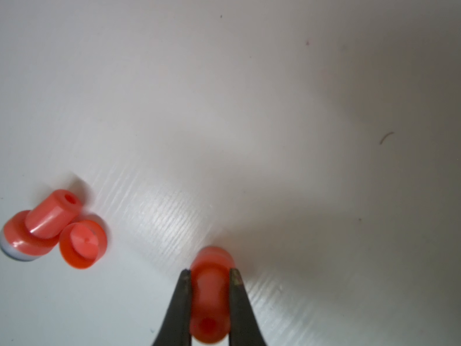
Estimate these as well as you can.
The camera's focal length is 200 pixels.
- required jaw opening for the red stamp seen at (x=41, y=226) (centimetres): 2.1
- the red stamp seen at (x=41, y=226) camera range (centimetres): 10.0
